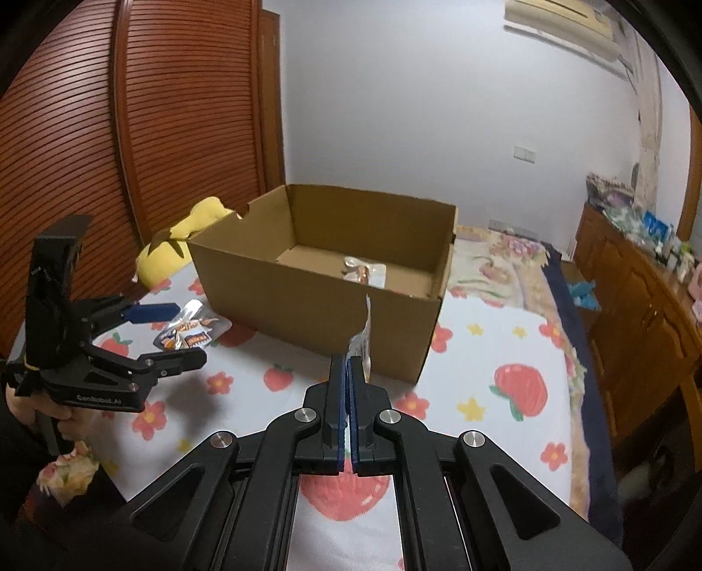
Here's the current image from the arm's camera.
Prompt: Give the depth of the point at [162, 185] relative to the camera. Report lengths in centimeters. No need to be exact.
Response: About 75 centimeters from the camera.

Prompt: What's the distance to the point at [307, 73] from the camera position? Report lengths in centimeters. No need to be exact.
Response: It's 165 centimeters away.

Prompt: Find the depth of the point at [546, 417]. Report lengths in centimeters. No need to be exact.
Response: It's 22 centimeters away.

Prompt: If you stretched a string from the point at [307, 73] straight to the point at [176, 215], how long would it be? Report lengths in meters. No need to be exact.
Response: Roughly 1.72 meters.

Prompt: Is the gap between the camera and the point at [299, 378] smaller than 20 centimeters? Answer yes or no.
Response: no

